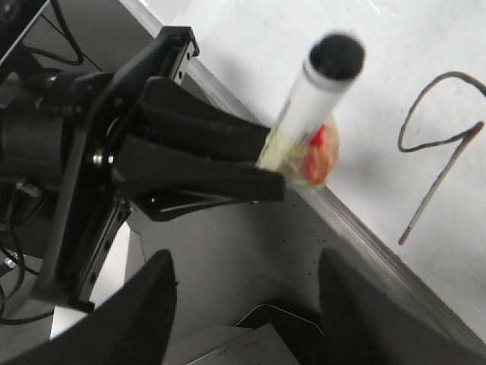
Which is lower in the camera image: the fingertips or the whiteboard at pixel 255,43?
In the camera image, the fingertips appear lower than the whiteboard at pixel 255,43.
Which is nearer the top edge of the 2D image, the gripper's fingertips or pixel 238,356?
The gripper's fingertips are nearer the top of the 2D image than pixel 238,356.
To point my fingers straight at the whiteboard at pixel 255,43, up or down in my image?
Up, in the camera frame.
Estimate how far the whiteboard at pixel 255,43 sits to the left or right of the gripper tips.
9 mm right.
